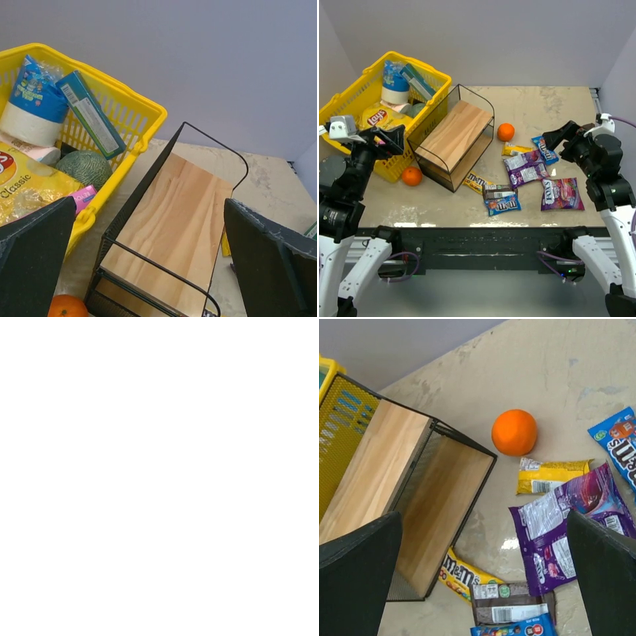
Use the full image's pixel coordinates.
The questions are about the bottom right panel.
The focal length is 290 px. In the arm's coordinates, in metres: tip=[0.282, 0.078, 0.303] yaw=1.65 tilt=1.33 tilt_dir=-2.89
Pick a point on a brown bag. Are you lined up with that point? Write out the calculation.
Brown bag: at (505, 602)
Going straight down, the gripper lands at: (615, 565)
Gap right in the image ≈ -0.157 m
Gap up in the image ≈ -0.045 m
Image right, in the arm's axes = (cos(yaw), sin(yaw)) = (cos(1.65), sin(1.65)) = (-0.079, 0.997)
Image up, in the arm's axes = (-sin(yaw), cos(yaw)) = (-0.997, -0.079)
Move = gap right * image right + gap up * image up = -0.157 * (-0.079, 0.997) + (-0.045) * (-0.997, -0.079) = (0.057, -0.153) m
Goal = tip + move = (0.282, 0.078) + (0.057, -0.153) = (0.339, -0.075) m
Length of the move = sqrt(0.057^2 + (-0.153)^2) = 0.163 m
Lined up (within 0.02 m)? 0.163 >= 0.02, so no
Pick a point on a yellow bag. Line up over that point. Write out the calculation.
Yellow bag: at (549, 477)
Going straight down, the gripper lands at: (615, 565)
Gap right in the image ≈ -0.066 m
Gap up in the image ≈ 0.129 m
Image right, in the arm's axes = (cos(yaw), sin(yaw)) = (cos(1.65), sin(1.65)) = (-0.079, 0.997)
Image up, in the arm's axes = (-sin(yaw), cos(yaw)) = (-0.997, -0.079)
Move = gap right * image right + gap up * image up = -0.066 * (-0.079, 0.997) + 0.129 * (-0.997, -0.079) = (-0.123, -0.076) m
Goal = tip + move = (0.282, 0.078) + (-0.123, -0.076) = (0.159, 0.002) m
Length of the move = sqrt((-0.123)^2 + (-0.076)^2) = 0.145 m
Already lined up (within 0.02 m)? 0.145 >= 0.02, so no
